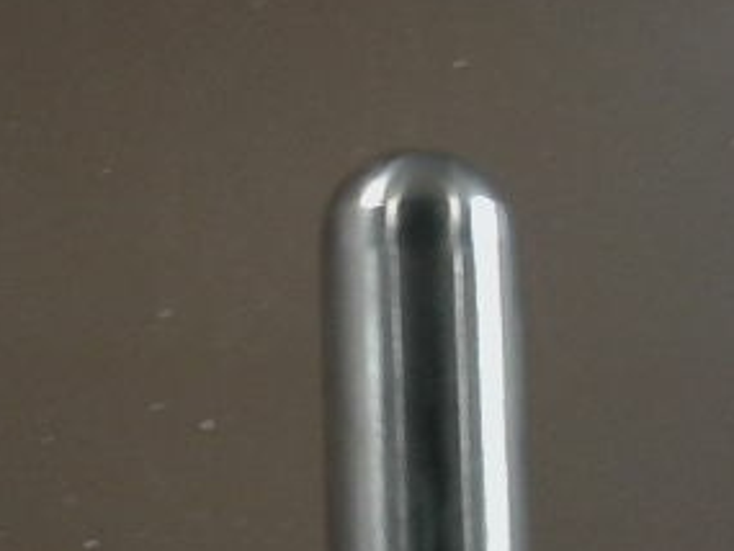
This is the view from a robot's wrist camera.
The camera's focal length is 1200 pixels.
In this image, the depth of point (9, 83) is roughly 26.2 centimeters.
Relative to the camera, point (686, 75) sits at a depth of 27.9 centimeters.
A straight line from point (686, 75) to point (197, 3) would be 11.4 centimeters long.
